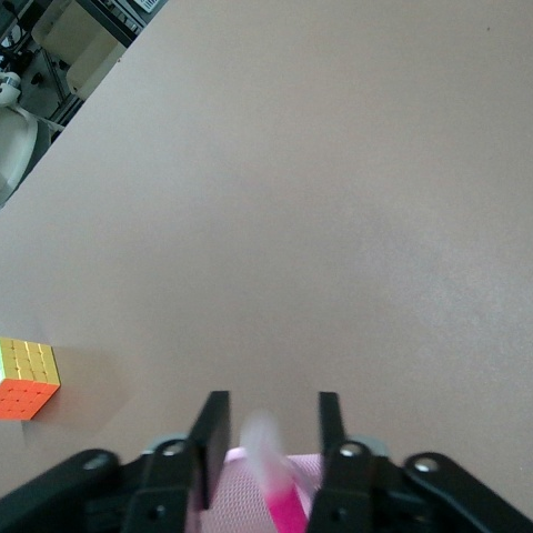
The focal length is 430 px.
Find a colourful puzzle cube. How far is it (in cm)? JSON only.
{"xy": [11, 379], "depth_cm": 42.0}
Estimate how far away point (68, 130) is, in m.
0.651
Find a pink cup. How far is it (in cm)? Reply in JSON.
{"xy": [242, 500], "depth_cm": 21.0}
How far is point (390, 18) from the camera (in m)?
0.380
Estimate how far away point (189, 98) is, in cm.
50.4
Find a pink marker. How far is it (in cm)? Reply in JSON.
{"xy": [281, 500], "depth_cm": 19.5}
